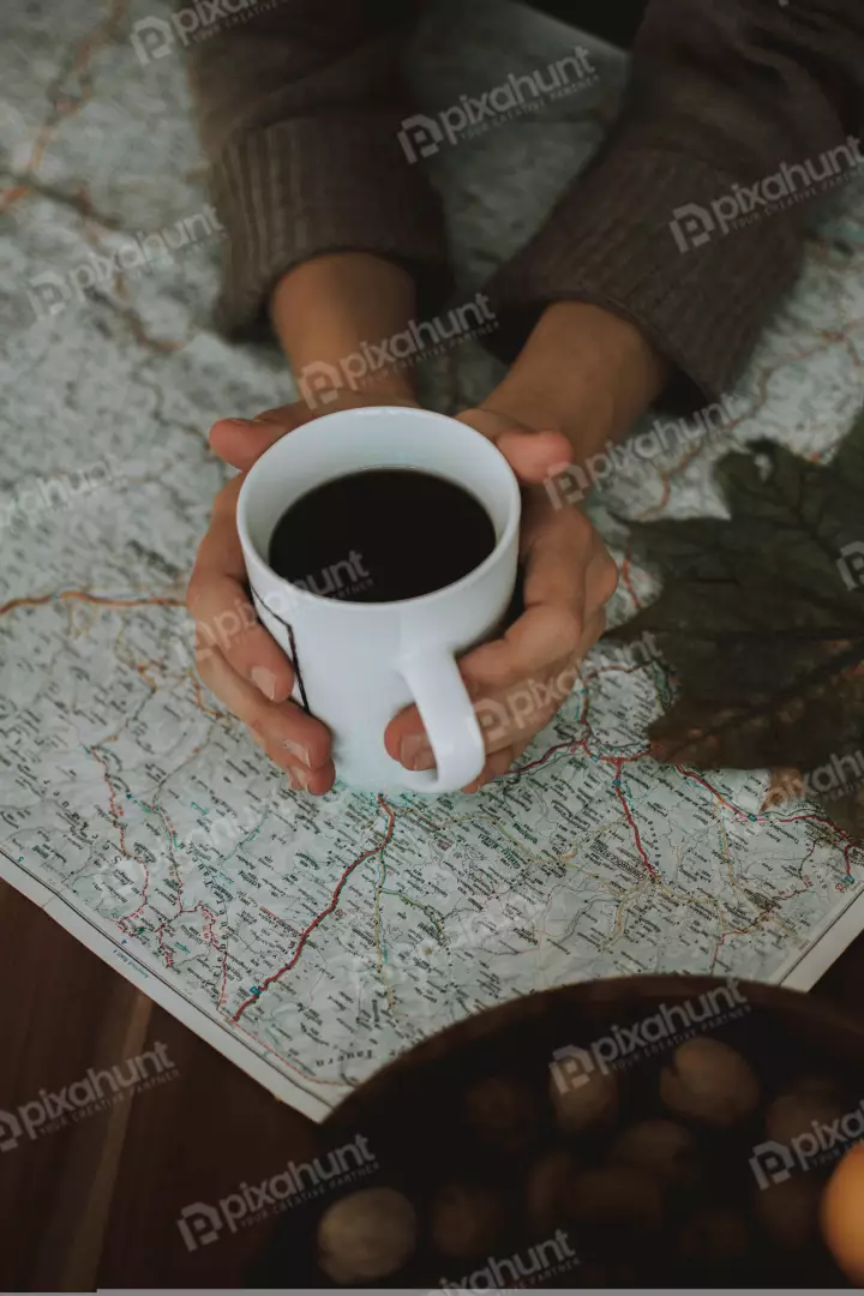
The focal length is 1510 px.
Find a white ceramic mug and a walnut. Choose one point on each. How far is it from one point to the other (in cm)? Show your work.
White ceramic mug: pixel (385, 634), depth ≈ 44.6 cm
Walnut: pixel (709, 1084), depth ≈ 42.9 cm
Offset in the image plane ≈ 15.8 cm
Depth offset = 44.6 - 42.9 = 1.7 cm
Total distance = √(offset in the image plane² + depth offset²) = √(15.8² + 1.7²) = 15.9 cm
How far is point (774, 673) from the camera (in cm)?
57.3
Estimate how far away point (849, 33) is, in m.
0.634
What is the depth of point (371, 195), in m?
0.650
